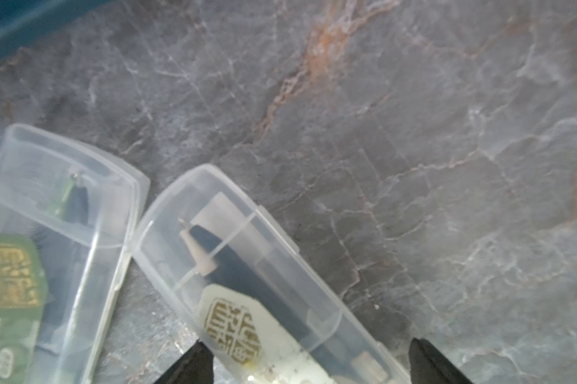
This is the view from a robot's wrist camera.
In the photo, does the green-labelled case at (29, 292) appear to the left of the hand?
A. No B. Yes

B. Yes

